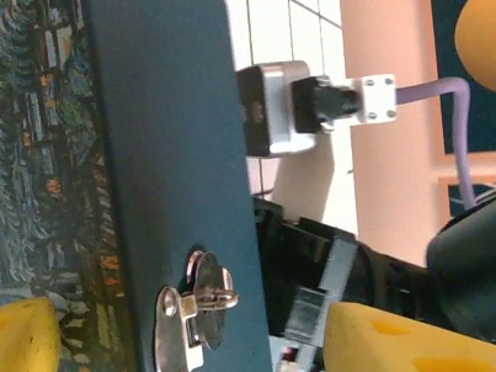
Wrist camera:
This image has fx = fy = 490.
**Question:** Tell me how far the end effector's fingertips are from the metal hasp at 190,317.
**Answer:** 0.4 in

